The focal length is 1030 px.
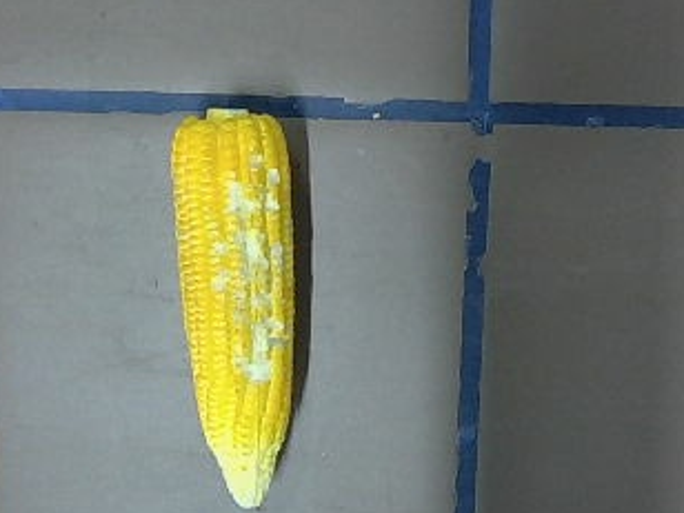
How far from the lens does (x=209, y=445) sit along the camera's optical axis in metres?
0.479

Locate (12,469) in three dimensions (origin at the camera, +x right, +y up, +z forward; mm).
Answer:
(-163, -105, 523)

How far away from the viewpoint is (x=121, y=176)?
488 millimetres

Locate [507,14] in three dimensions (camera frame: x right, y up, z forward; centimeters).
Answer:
(7.5, 11.0, 46.1)

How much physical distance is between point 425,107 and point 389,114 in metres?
0.017

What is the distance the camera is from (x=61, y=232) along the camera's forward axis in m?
0.496

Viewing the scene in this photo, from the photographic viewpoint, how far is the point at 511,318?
1.611ft

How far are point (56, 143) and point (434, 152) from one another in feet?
0.580

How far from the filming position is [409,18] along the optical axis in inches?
18.27

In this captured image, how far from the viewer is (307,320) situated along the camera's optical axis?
0.498m

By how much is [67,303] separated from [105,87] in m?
0.106

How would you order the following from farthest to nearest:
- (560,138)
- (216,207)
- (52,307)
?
(52,307)
(560,138)
(216,207)

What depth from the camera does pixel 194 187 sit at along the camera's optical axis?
1.452ft

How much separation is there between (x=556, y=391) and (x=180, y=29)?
247mm

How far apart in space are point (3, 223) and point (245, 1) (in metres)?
0.157

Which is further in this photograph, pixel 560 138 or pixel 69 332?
pixel 69 332

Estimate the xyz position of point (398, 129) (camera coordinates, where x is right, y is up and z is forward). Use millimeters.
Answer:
(26, 59, 475)

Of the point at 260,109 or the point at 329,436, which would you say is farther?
the point at 329,436

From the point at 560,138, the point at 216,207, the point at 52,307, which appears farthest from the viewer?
the point at 52,307

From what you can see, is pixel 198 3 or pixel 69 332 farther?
pixel 69 332

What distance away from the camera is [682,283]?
1.581ft

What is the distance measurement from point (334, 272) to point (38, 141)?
0.151 meters

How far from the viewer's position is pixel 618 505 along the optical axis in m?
0.507
